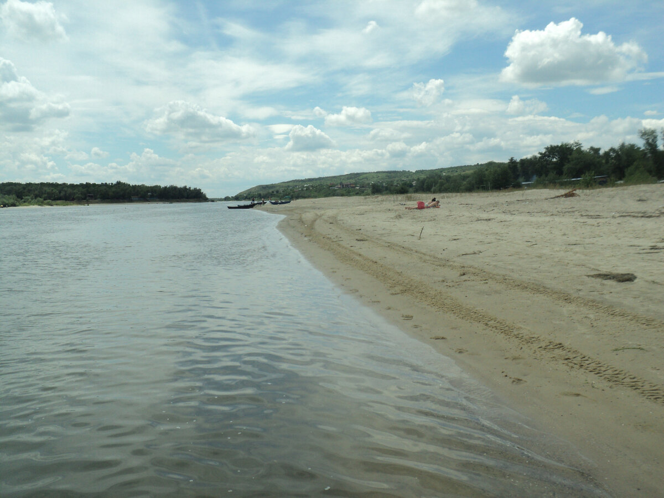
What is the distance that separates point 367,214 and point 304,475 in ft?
96.2

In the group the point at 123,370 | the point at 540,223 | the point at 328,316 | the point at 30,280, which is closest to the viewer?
the point at 123,370

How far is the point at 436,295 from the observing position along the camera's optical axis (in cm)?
842

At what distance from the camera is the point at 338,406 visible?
4242 millimetres

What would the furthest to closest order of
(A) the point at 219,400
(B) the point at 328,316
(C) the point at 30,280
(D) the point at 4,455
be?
(C) the point at 30,280 > (B) the point at 328,316 > (A) the point at 219,400 > (D) the point at 4,455

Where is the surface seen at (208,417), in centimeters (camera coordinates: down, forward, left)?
(169, 405, 124)

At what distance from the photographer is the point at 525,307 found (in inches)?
273

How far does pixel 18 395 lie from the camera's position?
4691mm

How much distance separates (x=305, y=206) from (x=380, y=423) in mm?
65910

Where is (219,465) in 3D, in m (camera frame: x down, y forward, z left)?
(1.75, 3.26, 0.91)

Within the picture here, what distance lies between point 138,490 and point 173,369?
2.42 m

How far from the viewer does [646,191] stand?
22.9 meters

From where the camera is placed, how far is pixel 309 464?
326cm

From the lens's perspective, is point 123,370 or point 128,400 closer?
point 128,400

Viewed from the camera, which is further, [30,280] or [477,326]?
[30,280]

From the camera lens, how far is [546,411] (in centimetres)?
399

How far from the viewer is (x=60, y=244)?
23078mm

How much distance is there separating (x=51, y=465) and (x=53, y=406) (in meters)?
1.26

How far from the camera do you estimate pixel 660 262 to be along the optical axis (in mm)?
8414

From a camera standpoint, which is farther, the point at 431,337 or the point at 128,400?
the point at 431,337

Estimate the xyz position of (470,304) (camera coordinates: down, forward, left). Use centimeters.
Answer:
(104, 760, -260)

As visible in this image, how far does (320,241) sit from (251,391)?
51.6 ft

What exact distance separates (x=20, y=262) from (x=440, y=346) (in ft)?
57.1
